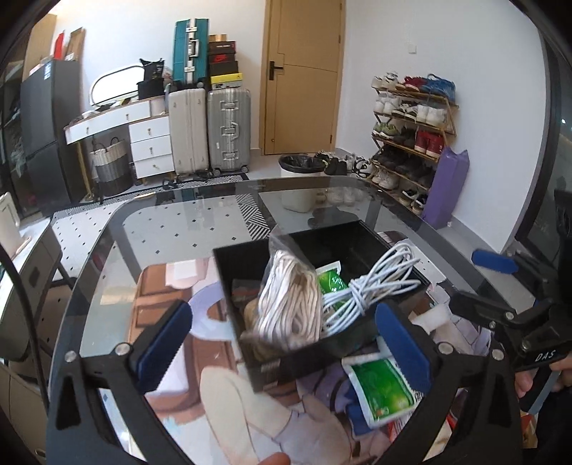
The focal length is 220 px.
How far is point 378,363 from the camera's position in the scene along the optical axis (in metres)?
0.171

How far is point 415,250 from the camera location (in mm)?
336

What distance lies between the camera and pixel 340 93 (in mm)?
2103

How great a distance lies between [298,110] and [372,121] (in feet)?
2.627

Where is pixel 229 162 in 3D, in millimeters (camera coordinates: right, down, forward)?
(-457, -625, 1707)

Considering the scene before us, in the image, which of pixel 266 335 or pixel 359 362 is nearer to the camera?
pixel 266 335

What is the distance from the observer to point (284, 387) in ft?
0.531

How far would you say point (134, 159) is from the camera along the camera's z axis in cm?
139.6

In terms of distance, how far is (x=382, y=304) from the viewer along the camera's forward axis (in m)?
0.103

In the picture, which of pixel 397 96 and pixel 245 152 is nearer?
pixel 397 96

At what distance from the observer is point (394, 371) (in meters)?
0.159

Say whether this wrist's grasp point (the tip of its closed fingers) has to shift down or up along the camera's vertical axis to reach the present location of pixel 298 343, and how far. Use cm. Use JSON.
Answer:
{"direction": "down", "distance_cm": 4.3}

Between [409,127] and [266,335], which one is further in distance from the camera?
[409,127]

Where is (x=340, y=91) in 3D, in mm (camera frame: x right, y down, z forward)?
(654, -1714, 2087)

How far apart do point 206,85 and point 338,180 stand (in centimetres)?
149.2

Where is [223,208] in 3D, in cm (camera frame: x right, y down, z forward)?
(-12.4, -6.0, 42.8)

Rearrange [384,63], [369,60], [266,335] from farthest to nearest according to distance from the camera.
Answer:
[369,60]
[384,63]
[266,335]

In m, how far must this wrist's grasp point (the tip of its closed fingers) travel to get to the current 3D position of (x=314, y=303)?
0.068

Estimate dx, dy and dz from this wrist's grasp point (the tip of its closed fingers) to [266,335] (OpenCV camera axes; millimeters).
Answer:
(-12, 33, 11)

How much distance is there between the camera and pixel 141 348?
0.061 meters

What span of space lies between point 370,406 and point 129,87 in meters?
2.387

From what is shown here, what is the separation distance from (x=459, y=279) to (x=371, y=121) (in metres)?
2.067

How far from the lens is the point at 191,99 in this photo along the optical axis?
1302 mm

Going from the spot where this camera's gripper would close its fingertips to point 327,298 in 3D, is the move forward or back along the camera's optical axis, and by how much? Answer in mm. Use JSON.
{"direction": "forward", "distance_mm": 70}

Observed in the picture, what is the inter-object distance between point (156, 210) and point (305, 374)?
16.56 inches

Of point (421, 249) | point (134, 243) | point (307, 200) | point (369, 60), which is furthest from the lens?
point (369, 60)

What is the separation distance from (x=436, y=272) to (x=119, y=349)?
0.389 meters
